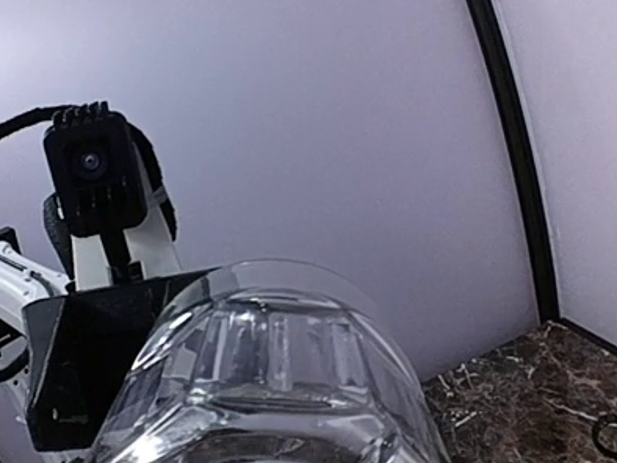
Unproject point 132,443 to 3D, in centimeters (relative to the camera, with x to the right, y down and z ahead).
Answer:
(-2.6, 3.2, 7.4)

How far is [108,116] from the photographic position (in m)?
0.203

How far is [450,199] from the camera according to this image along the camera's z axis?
0.840 meters

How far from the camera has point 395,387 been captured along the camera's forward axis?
94mm

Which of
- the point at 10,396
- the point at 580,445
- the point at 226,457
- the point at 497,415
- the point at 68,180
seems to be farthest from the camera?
the point at 10,396

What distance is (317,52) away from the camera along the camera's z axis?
0.747m

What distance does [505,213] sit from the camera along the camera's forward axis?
0.871 metres

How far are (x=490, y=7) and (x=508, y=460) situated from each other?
26.12 inches

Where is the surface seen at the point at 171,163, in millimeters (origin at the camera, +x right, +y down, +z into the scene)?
(-191, -95, 729)

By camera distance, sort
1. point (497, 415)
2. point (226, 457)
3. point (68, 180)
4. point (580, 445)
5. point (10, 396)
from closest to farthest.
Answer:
point (226, 457), point (68, 180), point (580, 445), point (497, 415), point (10, 396)

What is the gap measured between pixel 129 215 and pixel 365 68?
62.0 centimetres

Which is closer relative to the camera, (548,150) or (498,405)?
(498,405)

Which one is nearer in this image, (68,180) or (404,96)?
(68,180)

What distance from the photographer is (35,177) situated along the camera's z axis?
0.689 metres

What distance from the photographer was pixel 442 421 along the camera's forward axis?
0.717 meters

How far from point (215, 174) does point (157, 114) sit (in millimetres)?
117

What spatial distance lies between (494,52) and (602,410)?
556 mm

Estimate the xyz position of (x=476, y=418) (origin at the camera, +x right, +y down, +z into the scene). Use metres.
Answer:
(0.238, 0.260, 0.697)

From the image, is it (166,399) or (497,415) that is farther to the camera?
(497,415)

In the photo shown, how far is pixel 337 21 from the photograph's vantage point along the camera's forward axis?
74.5cm

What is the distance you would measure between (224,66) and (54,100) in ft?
0.808

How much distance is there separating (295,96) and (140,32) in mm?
239

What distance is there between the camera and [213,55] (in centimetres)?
71.4
